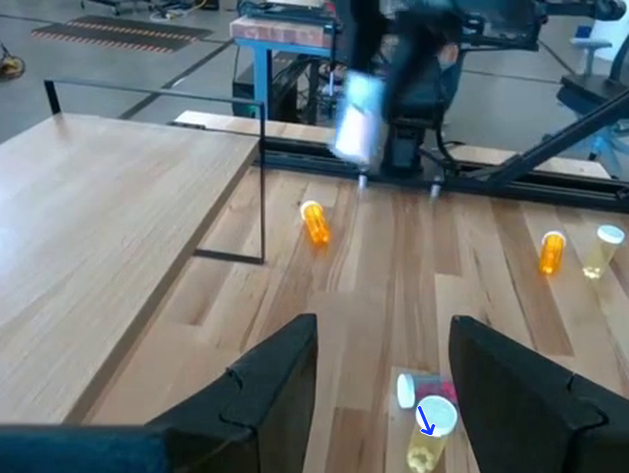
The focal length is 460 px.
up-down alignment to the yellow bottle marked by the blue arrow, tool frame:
6.0 inches down
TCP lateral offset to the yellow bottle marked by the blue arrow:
1.6 inches to the right
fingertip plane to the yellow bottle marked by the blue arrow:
5.6 inches
